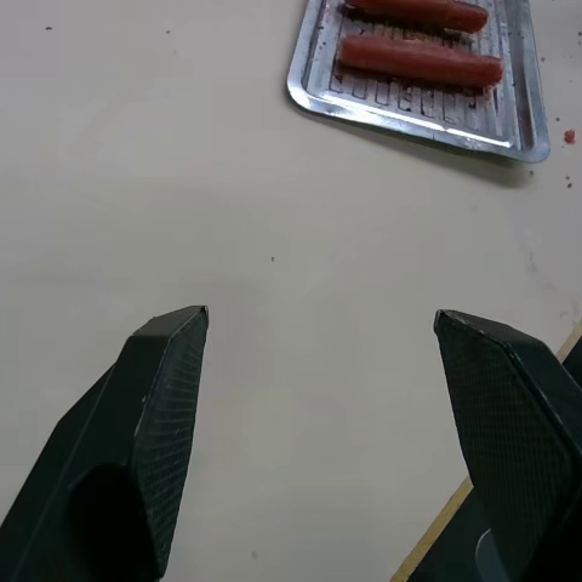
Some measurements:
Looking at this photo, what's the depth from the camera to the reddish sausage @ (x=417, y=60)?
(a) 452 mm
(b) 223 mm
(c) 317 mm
b
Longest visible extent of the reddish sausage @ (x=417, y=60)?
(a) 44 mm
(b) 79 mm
b
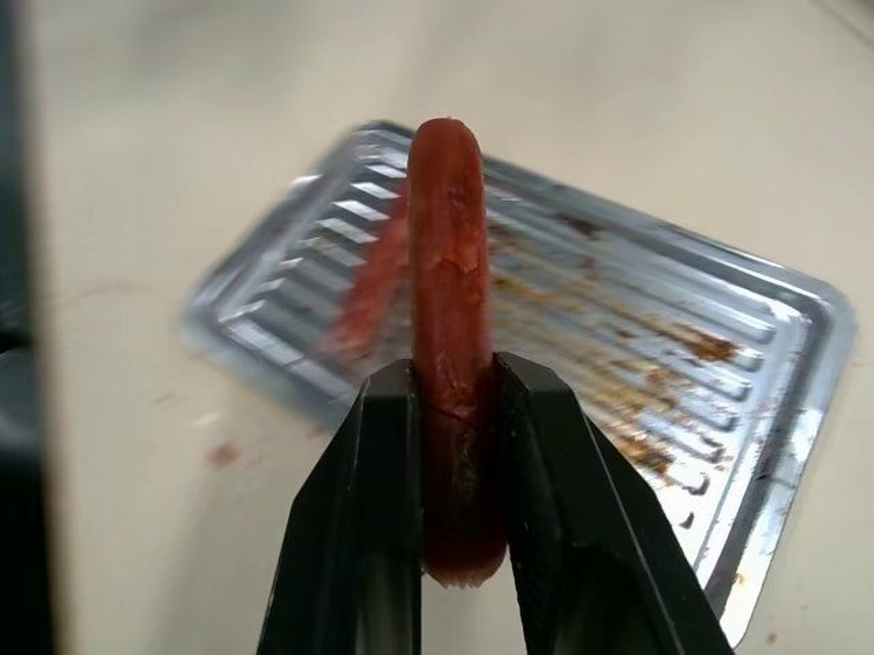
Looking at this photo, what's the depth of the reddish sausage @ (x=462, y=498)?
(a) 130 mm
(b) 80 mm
b
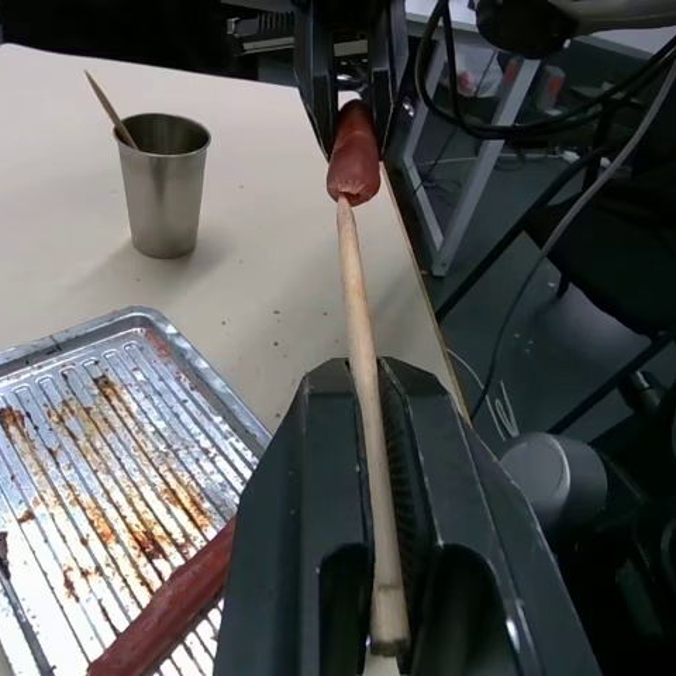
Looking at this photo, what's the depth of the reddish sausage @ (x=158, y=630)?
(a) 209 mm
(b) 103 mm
a
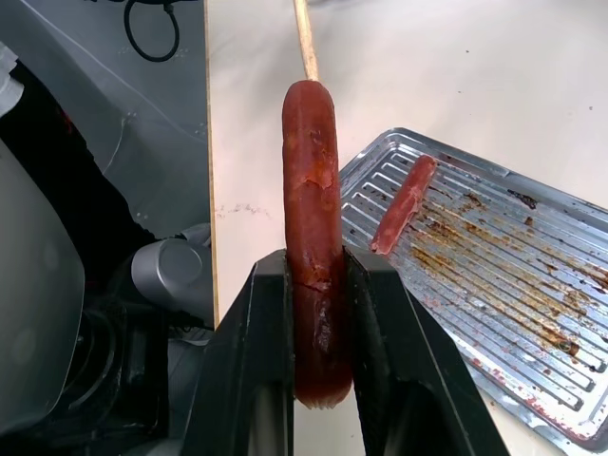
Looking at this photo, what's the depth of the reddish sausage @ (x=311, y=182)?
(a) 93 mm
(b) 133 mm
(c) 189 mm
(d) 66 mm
a
